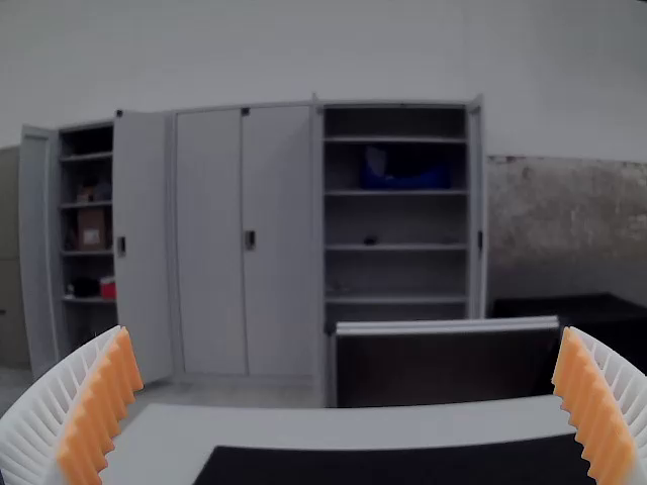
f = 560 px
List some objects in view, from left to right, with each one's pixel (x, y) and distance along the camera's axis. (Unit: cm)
gray metal cabinet: [9, 157], 346.6 cm
gray metal cabinet: [13, 338], 355.4 cm
small black object: [82, 287], 372.9 cm
cardboard box: [91, 222], 364.5 cm
red box: [107, 285], 357.1 cm
small black object: [121, 248], 316.8 cm
gray metal cabinet: [244, 191], 348.9 cm
small black object: [250, 235], 351.4 cm
small black object: [330, 324], 174.7 cm
blue bin: [439, 176], 356.6 cm
black panel: [449, 368], 168.5 cm

